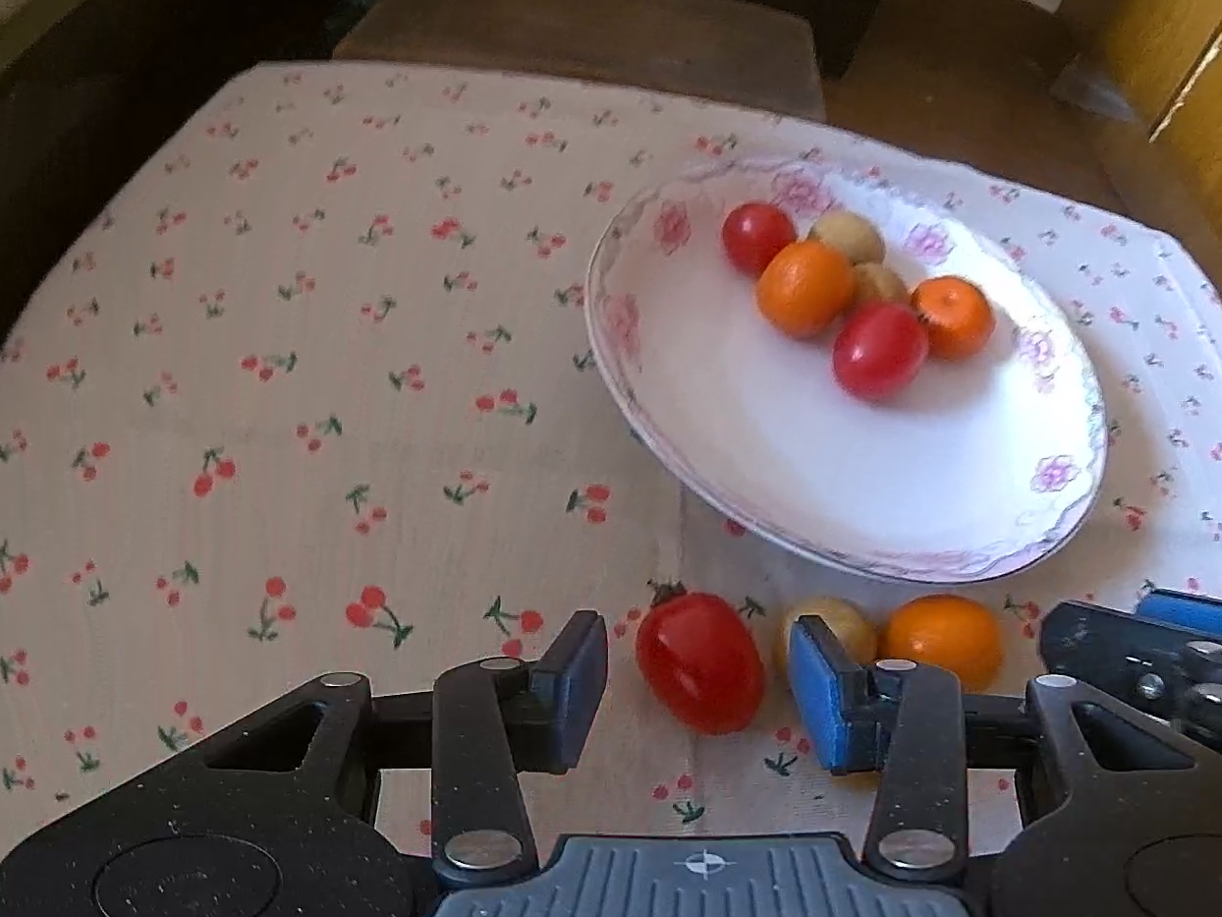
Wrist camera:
If a sheet slid horizontally across the camera's lens and covered the red tomato at (699, 663) before the tangerine at (948, 639), which side did it come in from, right or left?
left
Sorting the tangerine at (948, 639) and the red tomato at (699, 663) by pixel x in descending order, which comes first, the red tomato at (699, 663) or the tangerine at (948, 639)?
the tangerine
Is the part of the white flowered plate at (805, 477) lost if only the right half of the frame is kept?
no
